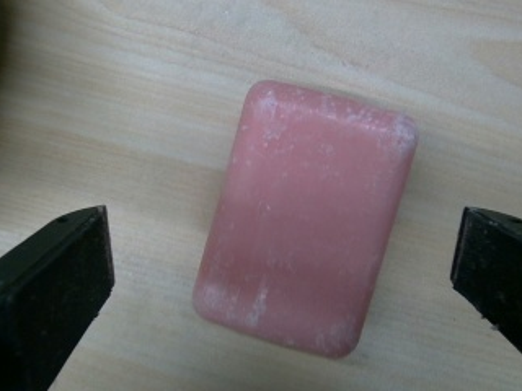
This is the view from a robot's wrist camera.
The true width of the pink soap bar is 0.049 m.
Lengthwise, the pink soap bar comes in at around 0.074 m.
